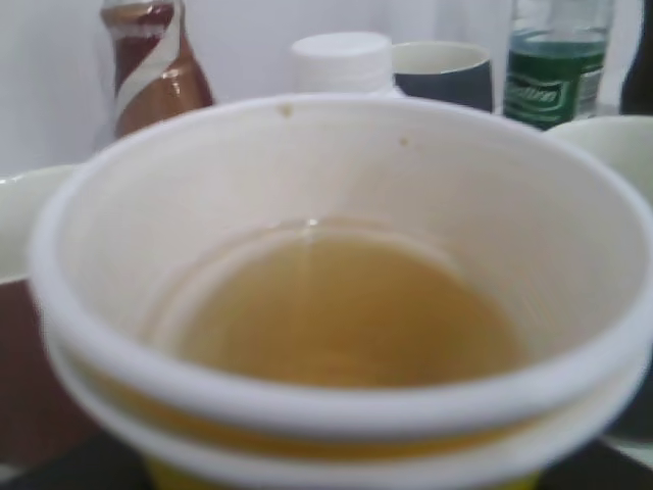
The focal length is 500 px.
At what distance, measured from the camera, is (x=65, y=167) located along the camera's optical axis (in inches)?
7.72

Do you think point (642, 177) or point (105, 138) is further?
point (105, 138)

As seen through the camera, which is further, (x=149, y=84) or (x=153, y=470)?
(x=149, y=84)

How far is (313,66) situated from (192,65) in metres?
0.088

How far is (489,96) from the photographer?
0.299 meters

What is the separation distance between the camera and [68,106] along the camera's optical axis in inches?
11.63

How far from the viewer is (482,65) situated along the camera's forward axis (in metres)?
0.288

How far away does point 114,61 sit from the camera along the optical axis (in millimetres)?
233

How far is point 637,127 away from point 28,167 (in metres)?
0.312

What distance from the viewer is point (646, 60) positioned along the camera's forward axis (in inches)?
14.58

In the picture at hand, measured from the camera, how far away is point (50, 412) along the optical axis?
150mm

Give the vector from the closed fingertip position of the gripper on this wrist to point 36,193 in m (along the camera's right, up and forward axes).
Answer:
(-0.112, 0.048, 0.071)

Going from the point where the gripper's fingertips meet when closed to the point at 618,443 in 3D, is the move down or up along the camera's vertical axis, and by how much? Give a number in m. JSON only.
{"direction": "down", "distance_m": 0.037}

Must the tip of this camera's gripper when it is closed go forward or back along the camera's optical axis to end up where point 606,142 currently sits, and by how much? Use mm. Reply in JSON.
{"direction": "forward", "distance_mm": 77}

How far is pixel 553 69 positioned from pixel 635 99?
11.7cm

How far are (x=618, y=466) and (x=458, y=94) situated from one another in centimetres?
24.0

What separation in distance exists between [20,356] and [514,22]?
0.319m

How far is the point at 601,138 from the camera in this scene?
0.645 ft

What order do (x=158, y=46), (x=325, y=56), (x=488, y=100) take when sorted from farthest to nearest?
(x=488, y=100) > (x=158, y=46) > (x=325, y=56)

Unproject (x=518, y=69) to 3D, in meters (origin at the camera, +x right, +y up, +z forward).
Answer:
(0.122, 0.101, 0.322)

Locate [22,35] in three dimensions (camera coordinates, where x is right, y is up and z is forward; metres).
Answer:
(-0.161, 0.103, 0.269)

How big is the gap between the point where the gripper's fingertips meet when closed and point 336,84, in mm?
102

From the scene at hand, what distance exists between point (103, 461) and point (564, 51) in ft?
1.065

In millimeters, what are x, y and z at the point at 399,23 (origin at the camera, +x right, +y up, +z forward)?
(55, 154, 381)

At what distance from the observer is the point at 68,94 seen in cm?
29.3

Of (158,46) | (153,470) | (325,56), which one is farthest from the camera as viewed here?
(158,46)

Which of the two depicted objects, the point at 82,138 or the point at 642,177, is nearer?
the point at 642,177
